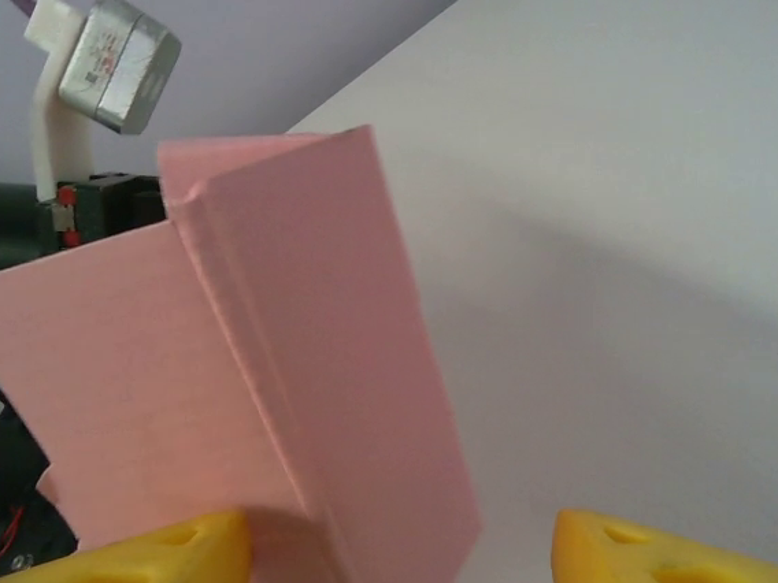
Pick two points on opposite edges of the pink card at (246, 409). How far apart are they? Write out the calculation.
Physical span ~ 7.6 cm
Opposite edges: (52, 465), (432, 357)
Apparent span = sqrt((432 - 52)**2 + (465 - 357)**2) = 395 px
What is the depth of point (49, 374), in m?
0.089
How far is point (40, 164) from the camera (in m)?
0.202
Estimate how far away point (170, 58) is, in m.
0.211
